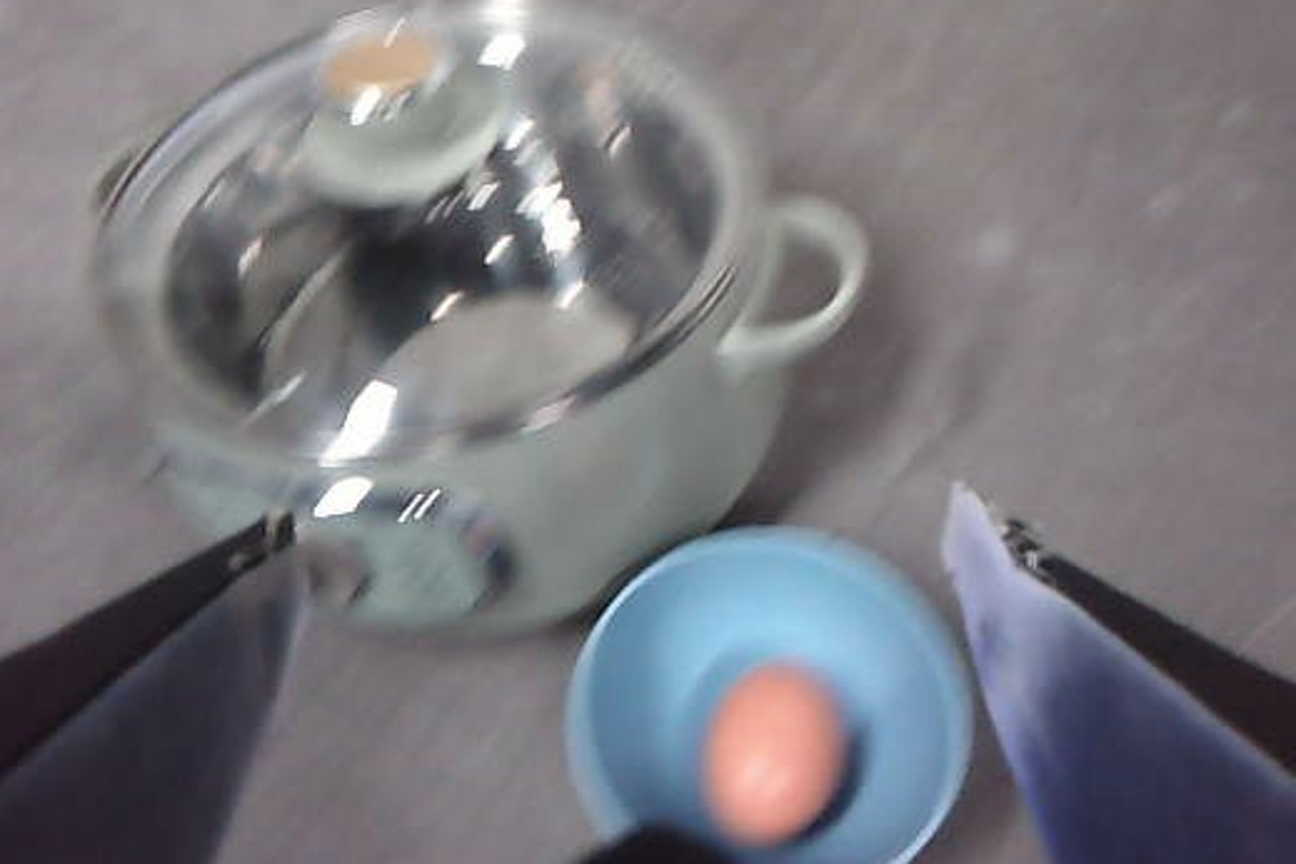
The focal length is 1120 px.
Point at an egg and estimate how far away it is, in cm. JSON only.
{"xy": [775, 747], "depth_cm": 35.7}
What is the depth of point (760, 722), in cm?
36.1
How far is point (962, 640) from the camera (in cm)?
41.7
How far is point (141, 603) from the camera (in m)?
0.102
